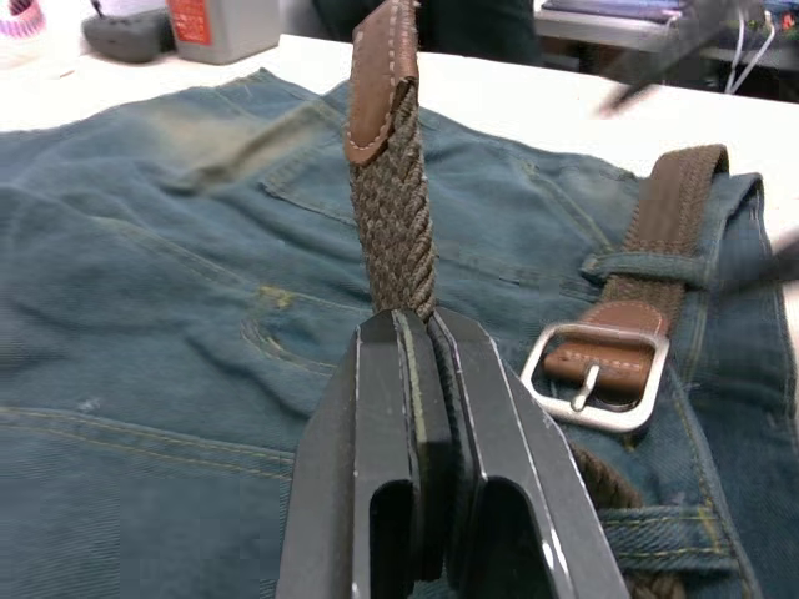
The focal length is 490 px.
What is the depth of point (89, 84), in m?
0.517
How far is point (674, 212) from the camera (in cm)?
25.9
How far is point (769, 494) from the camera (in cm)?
14.1
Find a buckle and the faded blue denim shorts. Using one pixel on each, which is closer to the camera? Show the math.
Buckle: pixel (628, 421), depth ≈ 14.9 cm
Faded blue denim shorts: pixel (184, 298), depth ≈ 22.1 cm
Comparison: 14.9 < 22.1
Closer to the camera: buckle
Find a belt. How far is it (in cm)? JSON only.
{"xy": [612, 355], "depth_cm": 17.7}
